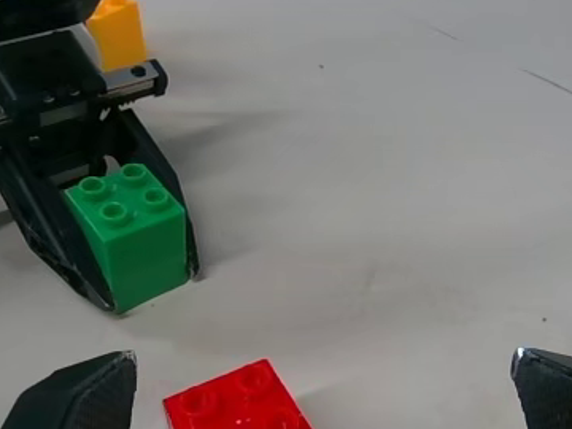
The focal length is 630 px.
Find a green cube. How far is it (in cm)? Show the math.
Position in the image: (131, 216)
Opposite edges: (111, 173), (164, 291)
Size in the image = √((164 − 111)² + (291 − 173)²) = 129 px
Actual size ≈ 4.6 cm
Distance from the camera = focal length × actual size ÷ size in the image = 630 × 4.6 ÷ 129 = 22.5 cm
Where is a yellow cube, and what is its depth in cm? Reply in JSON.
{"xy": [116, 26], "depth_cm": 32.2}
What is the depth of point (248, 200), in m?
0.273
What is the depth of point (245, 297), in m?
0.234
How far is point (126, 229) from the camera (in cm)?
20.9
